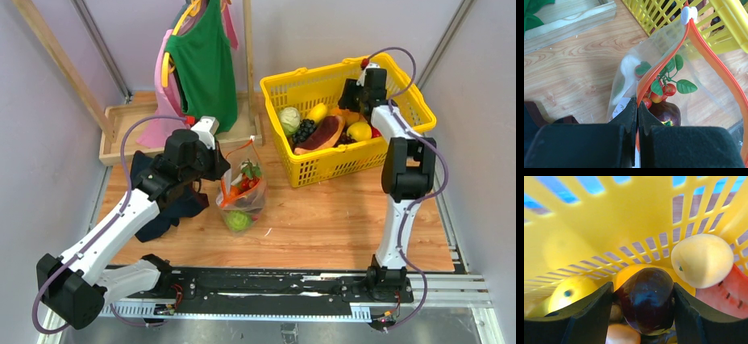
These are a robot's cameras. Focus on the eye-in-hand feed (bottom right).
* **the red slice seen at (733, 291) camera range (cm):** 15.9
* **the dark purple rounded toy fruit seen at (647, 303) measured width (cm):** 4.4
